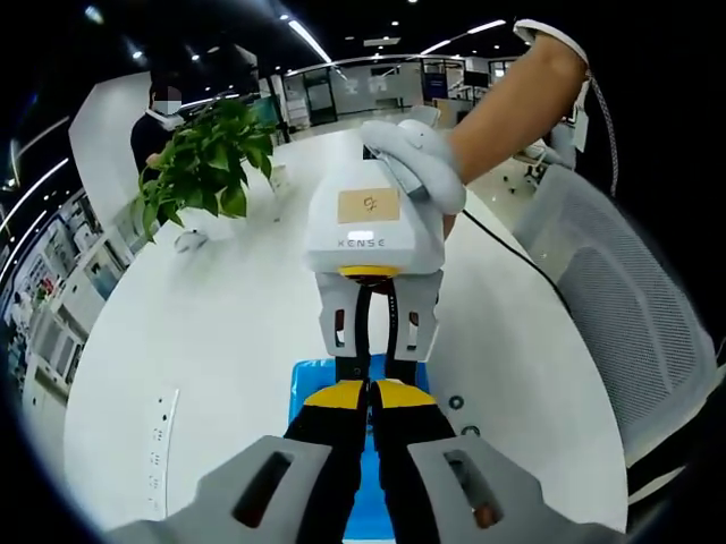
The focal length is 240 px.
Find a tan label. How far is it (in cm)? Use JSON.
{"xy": [369, 204], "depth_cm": 9.5}
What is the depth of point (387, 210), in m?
0.09
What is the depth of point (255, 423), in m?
0.21
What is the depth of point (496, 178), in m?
2.28
